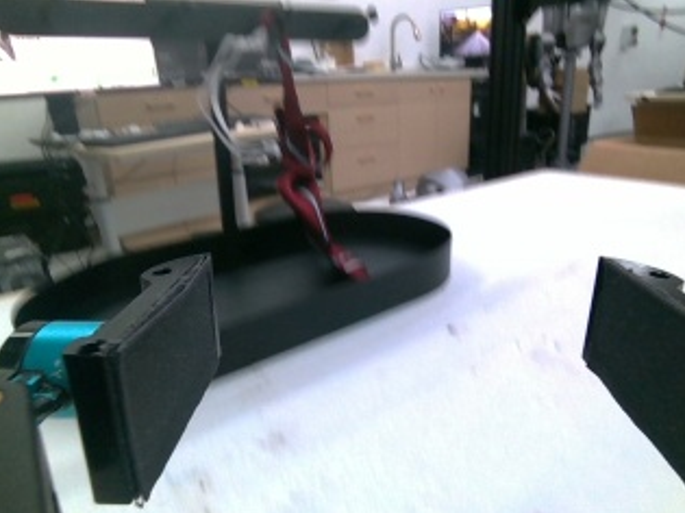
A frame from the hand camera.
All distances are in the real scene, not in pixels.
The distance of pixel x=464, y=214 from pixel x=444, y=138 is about 331 cm.
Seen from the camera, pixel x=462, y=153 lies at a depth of 381 cm.
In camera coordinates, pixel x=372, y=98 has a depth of 316 cm.
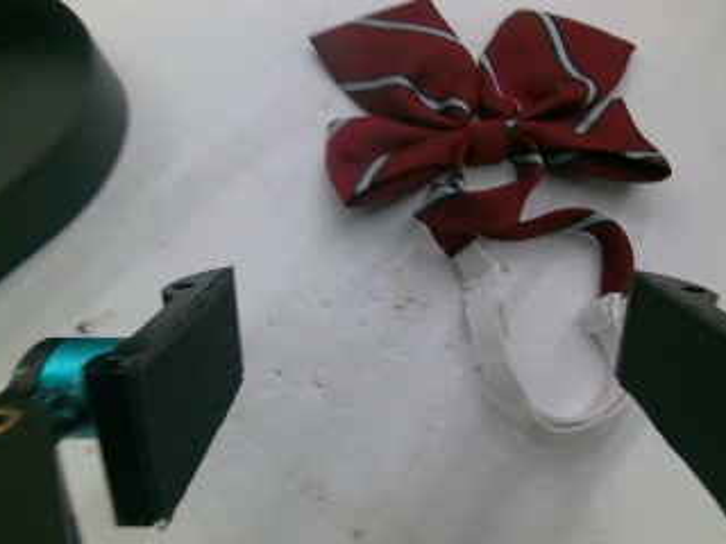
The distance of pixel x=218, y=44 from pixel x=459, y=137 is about 14 cm.
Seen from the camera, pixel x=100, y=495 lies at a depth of 15 cm.
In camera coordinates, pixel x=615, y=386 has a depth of 16 cm.
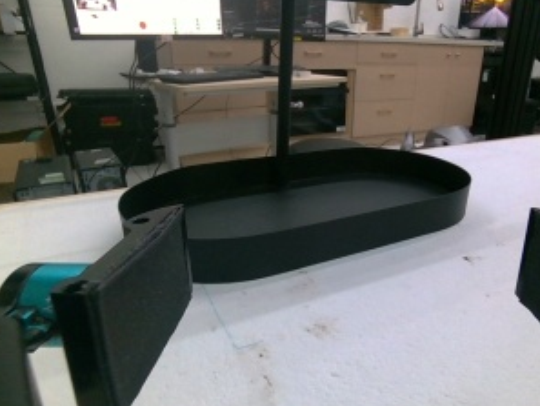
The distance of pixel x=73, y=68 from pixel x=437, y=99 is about 281 cm.
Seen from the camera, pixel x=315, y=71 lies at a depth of 279 cm.
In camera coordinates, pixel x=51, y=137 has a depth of 263 cm.
